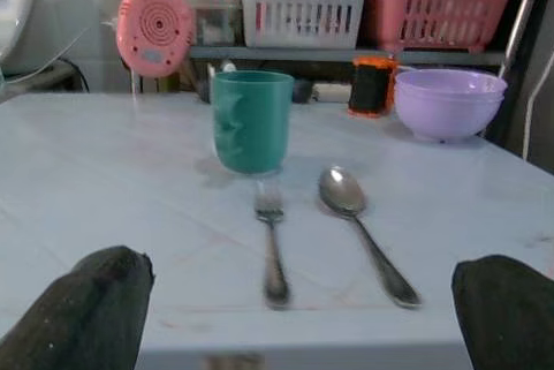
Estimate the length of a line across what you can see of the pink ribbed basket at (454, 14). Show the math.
Actual size ≈ 23.5 cm
Opposite edges: (370, 14), (502, 14)
Size in the image = 502 − 370 = 132 px
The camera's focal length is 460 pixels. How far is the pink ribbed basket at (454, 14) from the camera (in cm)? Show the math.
Distance from the camera = focal length × actual size / size in the image = 460 × 23.5 / 132 = 81.9 cm
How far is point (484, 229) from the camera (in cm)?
36.3
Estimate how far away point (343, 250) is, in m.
0.33
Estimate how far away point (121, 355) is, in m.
0.08
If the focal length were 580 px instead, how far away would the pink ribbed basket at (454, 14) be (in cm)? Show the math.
Distance from the camera = focal length × actual size / size in the image = 580 × 23.5 / 132 = 103.3 cm
